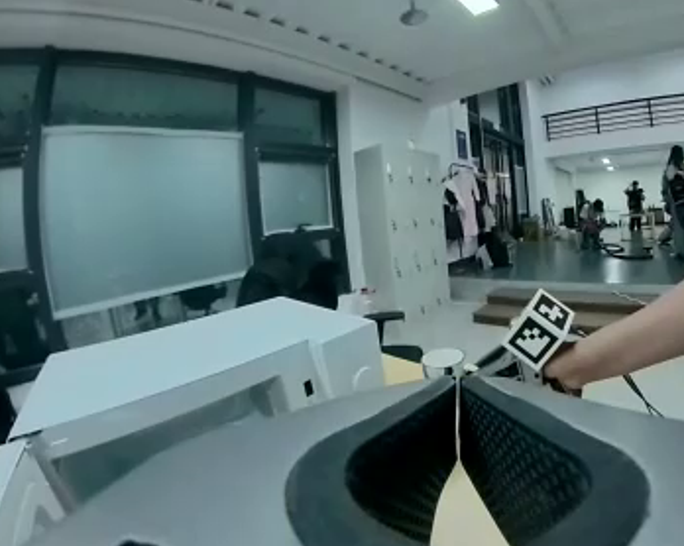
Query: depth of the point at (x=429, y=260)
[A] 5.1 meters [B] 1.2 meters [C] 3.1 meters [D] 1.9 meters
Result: C
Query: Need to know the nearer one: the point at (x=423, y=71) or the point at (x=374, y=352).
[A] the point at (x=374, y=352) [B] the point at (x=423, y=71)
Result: A
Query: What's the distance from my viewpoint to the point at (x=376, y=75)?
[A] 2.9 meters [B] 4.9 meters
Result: A
